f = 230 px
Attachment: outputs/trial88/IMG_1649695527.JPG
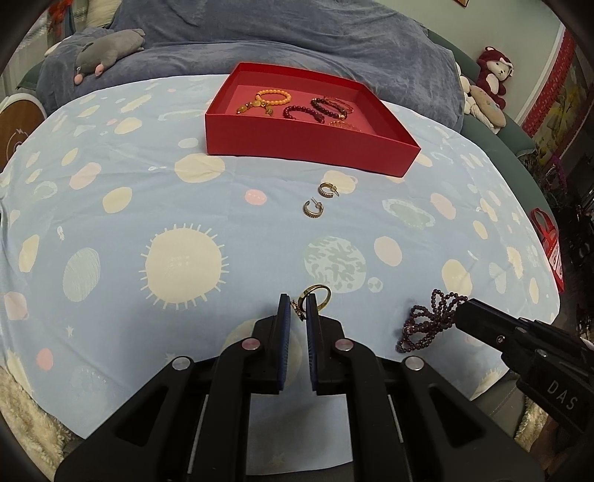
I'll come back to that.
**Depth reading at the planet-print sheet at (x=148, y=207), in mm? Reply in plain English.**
169 mm or so.

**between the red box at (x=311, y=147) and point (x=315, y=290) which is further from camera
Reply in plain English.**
The red box at (x=311, y=147), I'd say.

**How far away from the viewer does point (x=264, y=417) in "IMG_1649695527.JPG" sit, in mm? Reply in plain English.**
The depth is 107 mm.

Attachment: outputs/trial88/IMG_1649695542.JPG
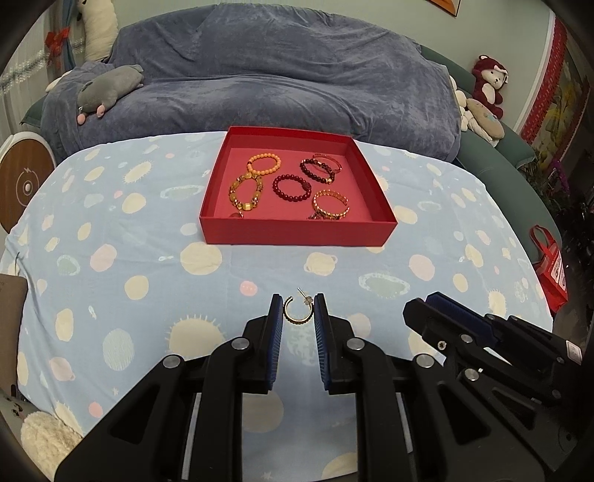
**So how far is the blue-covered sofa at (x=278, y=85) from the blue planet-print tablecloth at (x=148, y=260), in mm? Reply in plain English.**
roughly 942 mm

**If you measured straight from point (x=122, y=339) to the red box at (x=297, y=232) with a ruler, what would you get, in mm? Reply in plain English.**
241 mm or so.

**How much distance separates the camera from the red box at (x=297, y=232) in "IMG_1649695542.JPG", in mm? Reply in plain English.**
Estimated at 267 mm.

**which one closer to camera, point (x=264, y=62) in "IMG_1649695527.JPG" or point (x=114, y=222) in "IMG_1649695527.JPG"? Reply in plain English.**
Point (x=114, y=222) in "IMG_1649695527.JPG", I think.

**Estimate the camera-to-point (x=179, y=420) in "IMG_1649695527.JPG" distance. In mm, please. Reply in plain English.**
43 mm or so.

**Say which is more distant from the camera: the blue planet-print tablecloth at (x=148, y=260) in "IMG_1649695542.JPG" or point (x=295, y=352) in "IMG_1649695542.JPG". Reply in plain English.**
the blue planet-print tablecloth at (x=148, y=260) in "IMG_1649695542.JPG"

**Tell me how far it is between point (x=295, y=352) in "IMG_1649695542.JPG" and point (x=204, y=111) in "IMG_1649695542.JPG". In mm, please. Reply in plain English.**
Roughly 882 mm.

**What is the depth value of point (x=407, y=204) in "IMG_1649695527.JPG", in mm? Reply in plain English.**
That's 242 mm.

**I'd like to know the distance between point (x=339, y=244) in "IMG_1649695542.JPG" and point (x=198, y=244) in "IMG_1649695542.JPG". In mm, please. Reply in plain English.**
~181 mm

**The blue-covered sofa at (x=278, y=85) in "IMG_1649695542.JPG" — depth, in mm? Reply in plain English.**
Looks like 847 mm.

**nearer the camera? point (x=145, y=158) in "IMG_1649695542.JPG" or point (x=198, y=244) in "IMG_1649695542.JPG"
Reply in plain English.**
Point (x=198, y=244) in "IMG_1649695542.JPG" is in front.

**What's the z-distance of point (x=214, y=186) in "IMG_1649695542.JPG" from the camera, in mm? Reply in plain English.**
It's about 299 mm away.

